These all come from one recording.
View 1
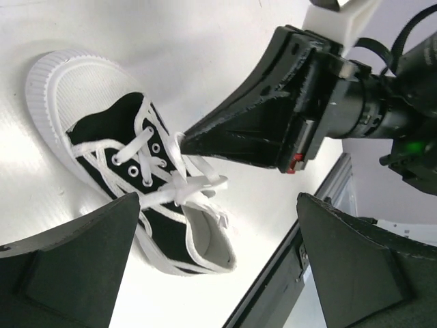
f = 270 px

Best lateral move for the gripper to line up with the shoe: left.
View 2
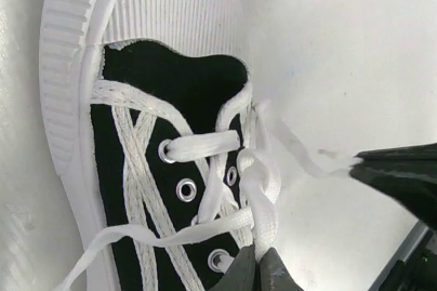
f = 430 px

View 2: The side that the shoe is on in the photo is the left.
